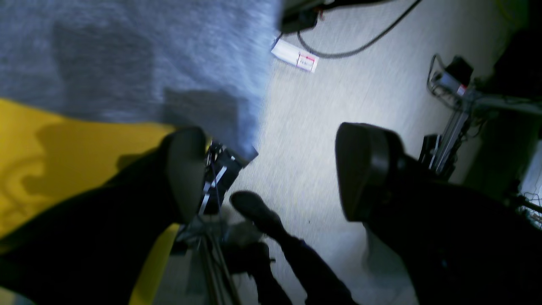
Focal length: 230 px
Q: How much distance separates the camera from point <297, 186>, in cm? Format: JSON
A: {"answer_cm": 134.9}
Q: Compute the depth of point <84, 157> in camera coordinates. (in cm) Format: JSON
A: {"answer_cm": 15.0}
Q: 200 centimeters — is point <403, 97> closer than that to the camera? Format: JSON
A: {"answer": true}
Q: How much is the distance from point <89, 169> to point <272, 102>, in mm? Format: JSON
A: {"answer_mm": 993}
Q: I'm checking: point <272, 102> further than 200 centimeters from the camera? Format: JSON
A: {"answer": false}
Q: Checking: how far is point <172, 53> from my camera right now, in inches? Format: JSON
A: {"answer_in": 5.9}
